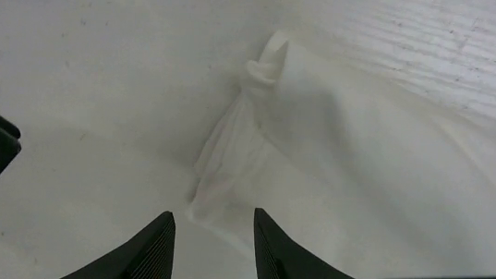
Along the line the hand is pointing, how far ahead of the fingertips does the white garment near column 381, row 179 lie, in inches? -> 1.4 inches
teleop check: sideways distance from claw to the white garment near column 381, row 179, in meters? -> Right: 0.086 meters
